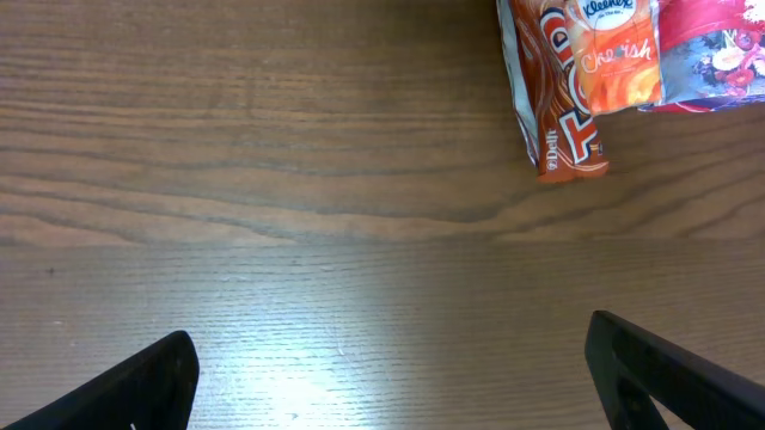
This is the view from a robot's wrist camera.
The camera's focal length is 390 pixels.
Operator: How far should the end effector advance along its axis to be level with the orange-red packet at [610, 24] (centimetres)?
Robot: 19.0
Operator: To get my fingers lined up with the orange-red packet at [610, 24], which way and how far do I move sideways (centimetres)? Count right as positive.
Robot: 14.0
